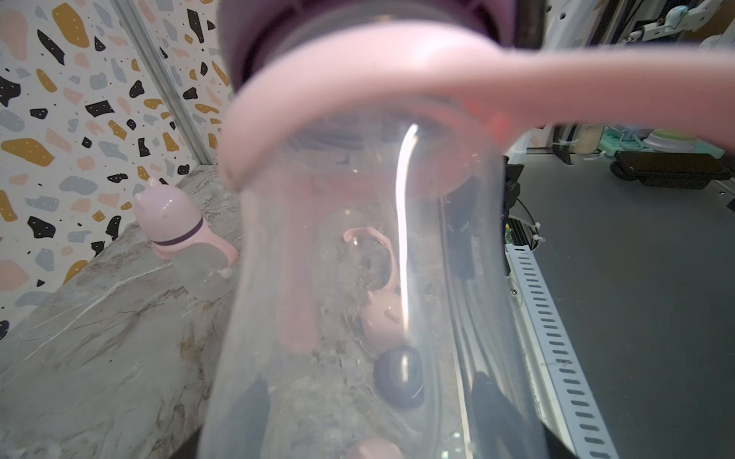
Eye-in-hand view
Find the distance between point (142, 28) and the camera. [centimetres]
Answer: Approximately 60.8 centimetres
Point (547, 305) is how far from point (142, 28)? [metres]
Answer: Approximately 1.002 metres
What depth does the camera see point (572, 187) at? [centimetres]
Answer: Approximately 57.4 centimetres
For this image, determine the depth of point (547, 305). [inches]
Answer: Approximately 15.0 inches
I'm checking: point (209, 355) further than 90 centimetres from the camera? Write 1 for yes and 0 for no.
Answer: 0
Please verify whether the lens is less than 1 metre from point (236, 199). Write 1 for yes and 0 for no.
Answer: 1
